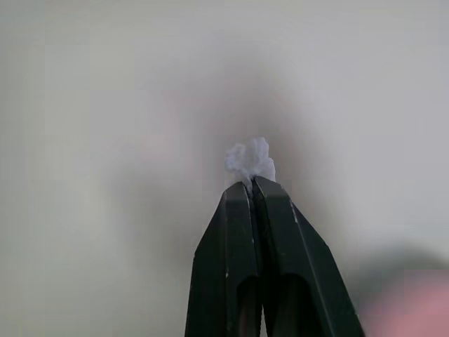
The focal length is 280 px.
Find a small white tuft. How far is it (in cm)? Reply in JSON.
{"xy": [250, 159], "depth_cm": 9.9}
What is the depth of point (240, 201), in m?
0.076
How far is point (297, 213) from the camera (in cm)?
7.1
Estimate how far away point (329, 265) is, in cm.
6.1
